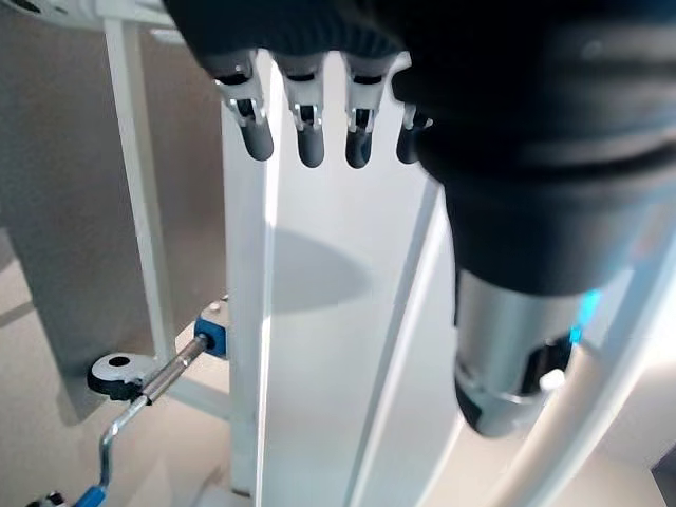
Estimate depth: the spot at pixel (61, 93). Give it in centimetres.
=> 45.8
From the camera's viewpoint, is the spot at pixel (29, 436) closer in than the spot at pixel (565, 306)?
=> No.
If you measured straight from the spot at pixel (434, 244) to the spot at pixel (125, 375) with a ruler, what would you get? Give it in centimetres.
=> 62.6
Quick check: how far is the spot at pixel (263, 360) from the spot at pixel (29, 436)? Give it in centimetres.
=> 55.7
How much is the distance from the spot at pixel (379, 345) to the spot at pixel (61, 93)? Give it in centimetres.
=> 55.4
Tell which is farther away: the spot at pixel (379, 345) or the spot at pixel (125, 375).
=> spot at pixel (125, 375)
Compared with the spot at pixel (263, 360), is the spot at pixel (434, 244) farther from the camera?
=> No.
